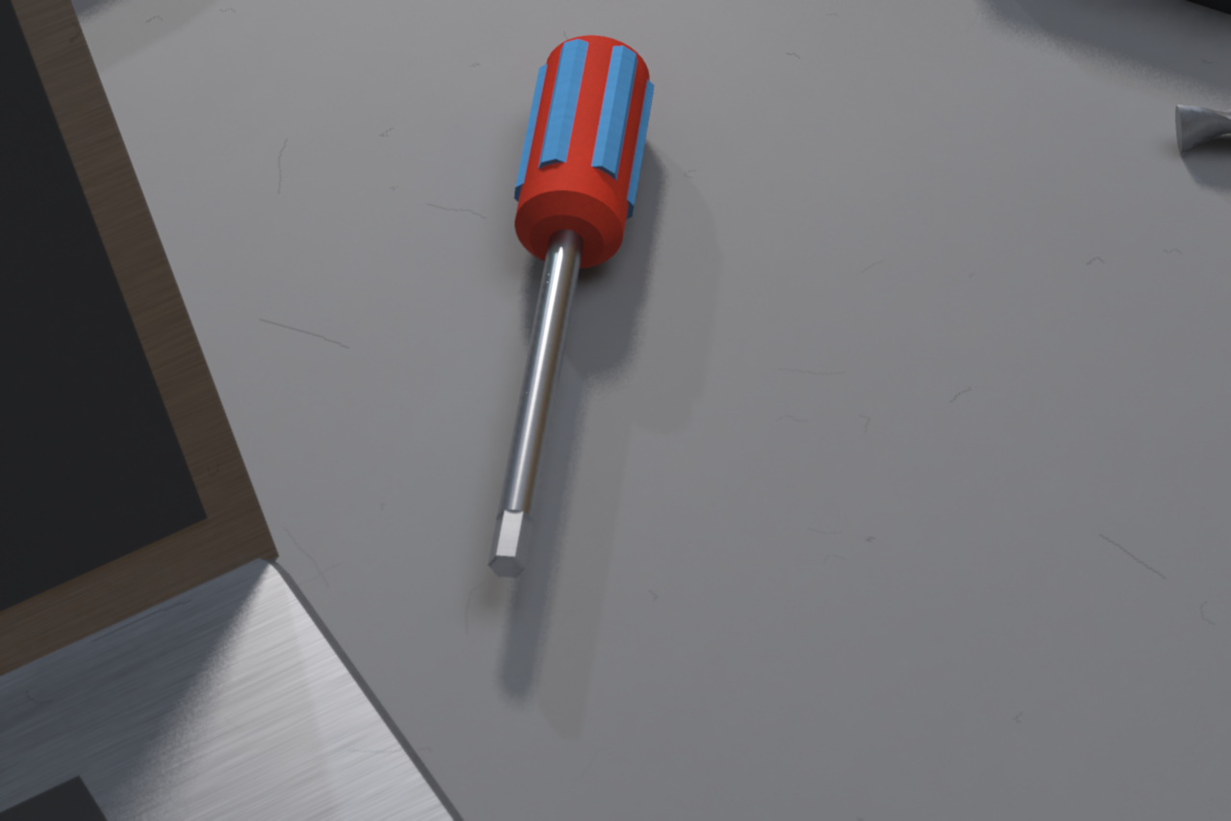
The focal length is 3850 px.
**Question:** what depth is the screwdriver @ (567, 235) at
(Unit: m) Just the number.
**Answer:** 0.670

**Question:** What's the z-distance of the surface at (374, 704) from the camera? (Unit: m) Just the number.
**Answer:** 0.604

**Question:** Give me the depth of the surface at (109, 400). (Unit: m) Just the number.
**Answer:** 0.610

